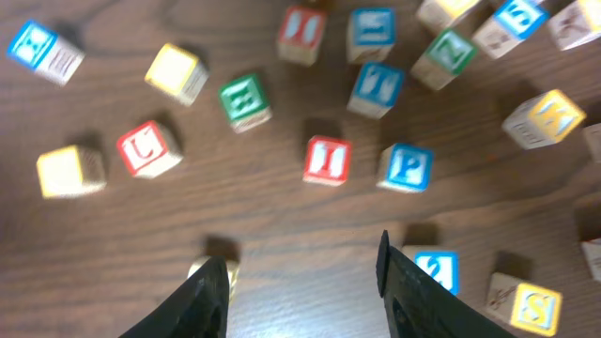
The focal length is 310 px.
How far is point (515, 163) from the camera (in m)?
0.250
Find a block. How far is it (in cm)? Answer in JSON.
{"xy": [547, 116], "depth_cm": 22.3}
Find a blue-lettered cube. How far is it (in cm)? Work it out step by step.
Location: (378, 84)
Opposite edges: (355, 83), (396, 97)
Apparent size = sqrt((396 - 355)^2 + (97 - 83)^2) = 43 px
Real size ≈ 3.2 cm
Distance = focal length * real size / apparent size = 310 * 3.2 / 43 = 23.1 cm
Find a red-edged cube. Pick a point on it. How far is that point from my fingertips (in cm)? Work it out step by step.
Where the fingertips would meet: pixel (296, 279), depth ≈ 9.5 cm
Red-edged cube: pixel (329, 151), depth ≈ 22.2 cm
Ahead = object depth - fingertip depth = 22.2 - 9.5 = 12.7 cm
Right of the fingertips ≈ 2.3 cm
Down from the fingertips ≈ -4.6 cm
Total distance = sqrt(ahead^2 + right^2 + down^2) = sqrt(12.7^2 + 2.3^2 + (-4.6)^2) = 13.7 cm
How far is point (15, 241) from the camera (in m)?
0.249
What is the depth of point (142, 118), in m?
0.258
